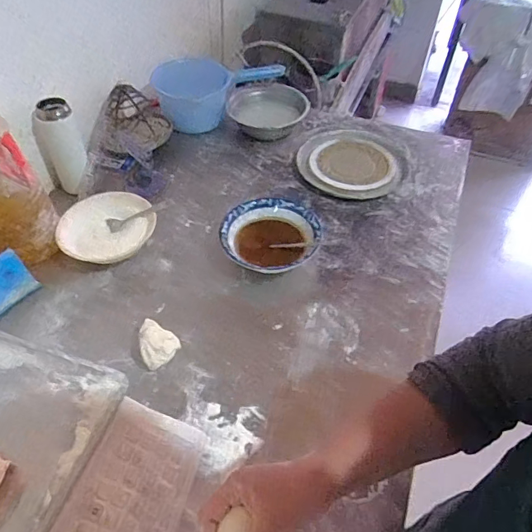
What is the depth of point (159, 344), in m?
0.627
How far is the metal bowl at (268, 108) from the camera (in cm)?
108.7
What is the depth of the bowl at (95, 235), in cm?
78.9
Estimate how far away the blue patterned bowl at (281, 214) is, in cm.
77.8
